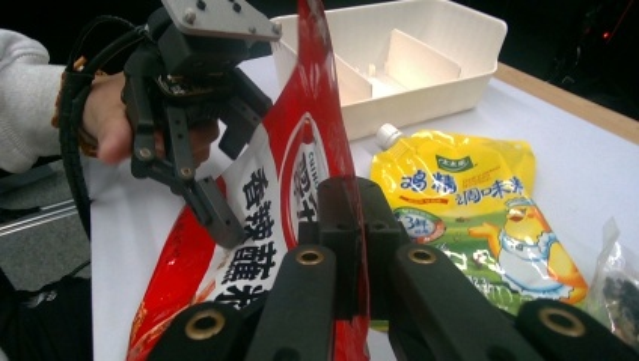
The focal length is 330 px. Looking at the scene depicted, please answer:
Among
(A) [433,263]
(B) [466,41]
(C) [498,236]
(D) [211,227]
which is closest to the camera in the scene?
(A) [433,263]

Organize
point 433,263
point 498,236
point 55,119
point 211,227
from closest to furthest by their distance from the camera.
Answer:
point 433,263 → point 211,227 → point 498,236 → point 55,119

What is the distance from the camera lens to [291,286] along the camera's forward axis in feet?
0.196

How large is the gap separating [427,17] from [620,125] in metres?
0.275

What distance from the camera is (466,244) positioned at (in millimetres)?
215

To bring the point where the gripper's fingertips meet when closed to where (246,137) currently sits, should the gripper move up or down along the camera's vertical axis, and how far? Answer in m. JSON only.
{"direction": "up", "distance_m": 0.037}

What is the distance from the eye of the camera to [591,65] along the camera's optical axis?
158.1 centimetres

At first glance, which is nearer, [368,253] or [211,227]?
[368,253]

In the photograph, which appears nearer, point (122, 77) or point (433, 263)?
point (433, 263)

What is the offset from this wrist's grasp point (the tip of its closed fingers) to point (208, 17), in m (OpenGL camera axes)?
(-0.065, 0.089, -0.053)

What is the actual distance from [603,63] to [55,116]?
2.153 metres

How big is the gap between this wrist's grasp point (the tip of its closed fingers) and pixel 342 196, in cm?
2.1

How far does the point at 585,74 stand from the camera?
1607 mm

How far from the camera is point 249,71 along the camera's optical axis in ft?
1.506

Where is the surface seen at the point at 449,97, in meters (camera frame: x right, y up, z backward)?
(0.140, 0.089, -0.350)

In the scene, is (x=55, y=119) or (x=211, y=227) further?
(x=55, y=119)

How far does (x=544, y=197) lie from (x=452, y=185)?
0.281 ft

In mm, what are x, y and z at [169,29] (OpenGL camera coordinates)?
(-80, 81, -175)

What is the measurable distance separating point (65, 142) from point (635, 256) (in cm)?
42.4

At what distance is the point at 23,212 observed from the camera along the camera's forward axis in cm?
115.6

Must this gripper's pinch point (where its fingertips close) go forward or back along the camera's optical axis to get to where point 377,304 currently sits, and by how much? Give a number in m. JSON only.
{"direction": "back", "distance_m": 0.033}

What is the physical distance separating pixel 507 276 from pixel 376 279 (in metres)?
0.159

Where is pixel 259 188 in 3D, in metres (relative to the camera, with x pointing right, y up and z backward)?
(-0.035, -0.005, -0.198)

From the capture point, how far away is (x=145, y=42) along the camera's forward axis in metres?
0.197

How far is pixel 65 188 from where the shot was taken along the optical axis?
124.1 centimetres

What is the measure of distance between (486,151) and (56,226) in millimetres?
1355

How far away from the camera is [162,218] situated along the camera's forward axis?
0.870ft
